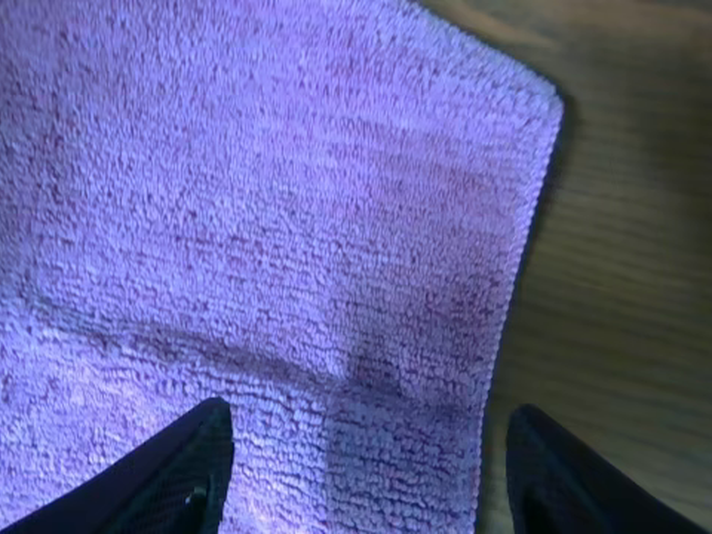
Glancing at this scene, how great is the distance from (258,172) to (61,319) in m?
0.077

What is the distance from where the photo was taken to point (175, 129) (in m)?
0.153

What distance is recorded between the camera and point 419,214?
5.49 inches

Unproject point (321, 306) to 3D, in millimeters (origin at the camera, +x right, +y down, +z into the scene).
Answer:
(-10, 11, 140)

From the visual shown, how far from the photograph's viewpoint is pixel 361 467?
0.133 meters

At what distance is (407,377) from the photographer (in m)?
0.135

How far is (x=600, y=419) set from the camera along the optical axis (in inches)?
5.00

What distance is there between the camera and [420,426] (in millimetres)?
133

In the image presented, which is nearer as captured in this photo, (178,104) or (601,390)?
(601,390)

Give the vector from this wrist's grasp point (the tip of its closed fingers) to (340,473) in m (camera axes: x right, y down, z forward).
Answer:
(-0.006, 0.023, 0.039)

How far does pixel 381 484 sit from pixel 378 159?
0.092 m

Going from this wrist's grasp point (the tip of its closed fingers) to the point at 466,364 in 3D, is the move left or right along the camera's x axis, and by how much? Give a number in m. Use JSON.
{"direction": "right", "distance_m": 0.029}

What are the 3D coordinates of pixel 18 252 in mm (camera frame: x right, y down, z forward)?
(-108, -5, 155)

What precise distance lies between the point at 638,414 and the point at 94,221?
16.9cm

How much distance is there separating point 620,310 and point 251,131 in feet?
0.391

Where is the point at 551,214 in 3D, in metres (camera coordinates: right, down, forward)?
(0.055, -0.015, 0.135)

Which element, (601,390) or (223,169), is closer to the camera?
(601,390)

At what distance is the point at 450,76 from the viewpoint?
0.142 meters

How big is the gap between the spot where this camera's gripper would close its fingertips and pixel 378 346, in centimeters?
4.3

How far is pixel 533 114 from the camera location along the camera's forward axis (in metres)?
0.137

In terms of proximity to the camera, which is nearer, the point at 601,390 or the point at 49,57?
the point at 601,390

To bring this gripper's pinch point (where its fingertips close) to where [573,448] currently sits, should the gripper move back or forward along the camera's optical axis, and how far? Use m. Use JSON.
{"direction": "back", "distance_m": 0.022}

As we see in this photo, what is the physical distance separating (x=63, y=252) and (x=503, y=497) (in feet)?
0.494

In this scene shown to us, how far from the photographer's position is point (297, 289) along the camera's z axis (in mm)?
141

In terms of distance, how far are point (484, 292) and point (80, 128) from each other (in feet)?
0.454
